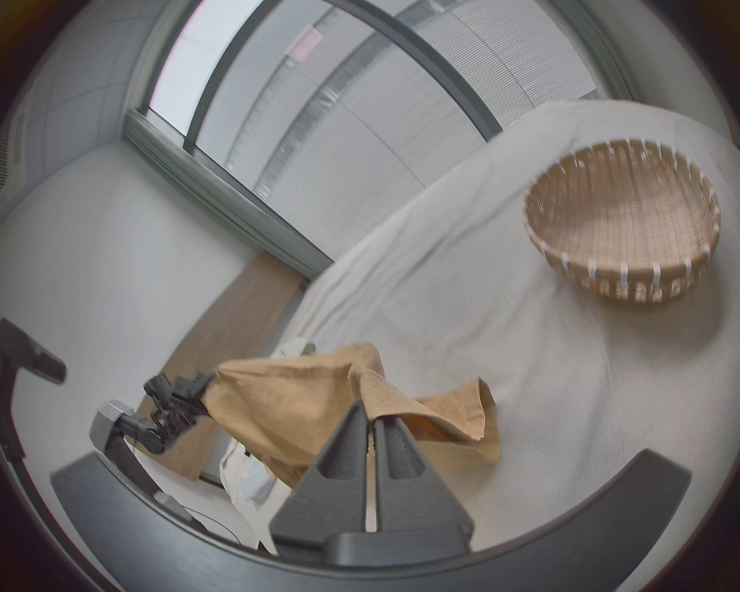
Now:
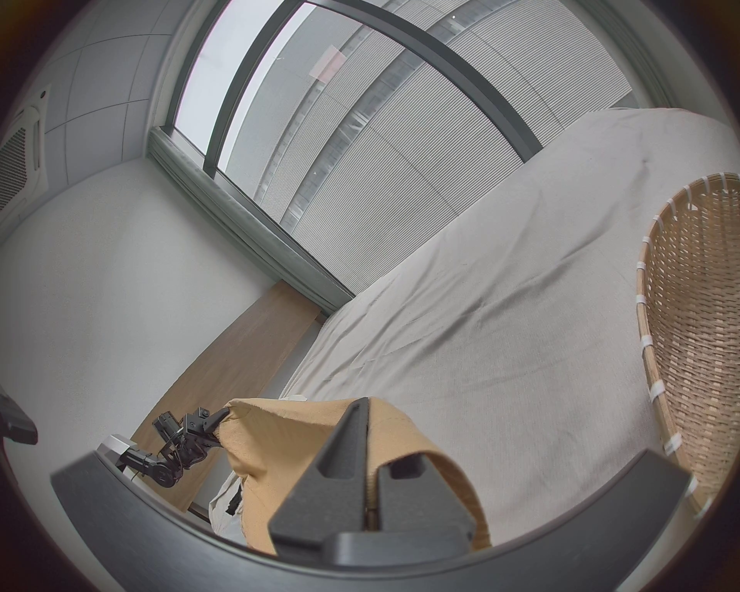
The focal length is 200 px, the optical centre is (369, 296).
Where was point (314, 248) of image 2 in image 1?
[295, 219]
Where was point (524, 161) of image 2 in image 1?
[486, 140]
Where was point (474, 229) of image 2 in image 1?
[438, 195]
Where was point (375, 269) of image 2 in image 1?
[353, 236]
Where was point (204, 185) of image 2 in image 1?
[186, 164]
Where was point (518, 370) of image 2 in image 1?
[466, 267]
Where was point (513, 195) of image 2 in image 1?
[470, 169]
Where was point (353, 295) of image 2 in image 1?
[332, 261]
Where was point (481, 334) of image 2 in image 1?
[442, 256]
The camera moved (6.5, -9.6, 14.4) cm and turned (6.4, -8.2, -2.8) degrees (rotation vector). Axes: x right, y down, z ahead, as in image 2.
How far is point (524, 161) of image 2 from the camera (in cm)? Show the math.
Same point in image 1: (486, 140)
Lens distortion: too large to triangulate
Depth ≈ 68.8 cm
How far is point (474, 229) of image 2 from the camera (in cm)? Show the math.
Same point in image 1: (438, 195)
Lens distortion: too large to triangulate
Depth ≈ 59.9 cm
